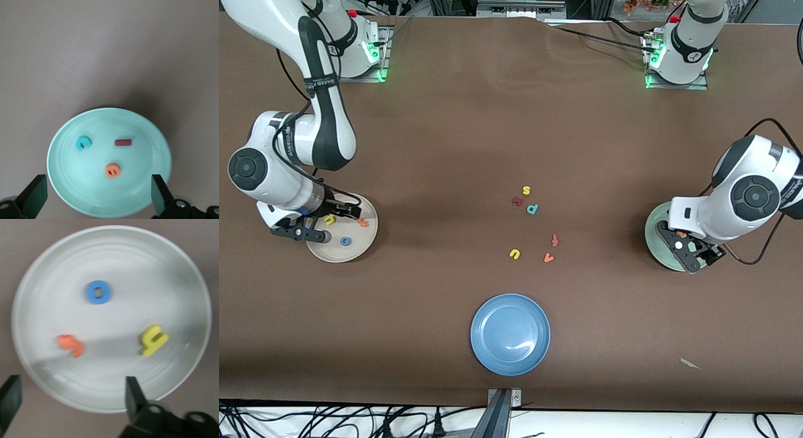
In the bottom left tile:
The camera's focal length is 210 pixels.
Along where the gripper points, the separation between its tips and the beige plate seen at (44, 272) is 6.0 cm.
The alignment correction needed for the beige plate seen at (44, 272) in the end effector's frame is 3.3 cm to the left and 8.8 cm up.
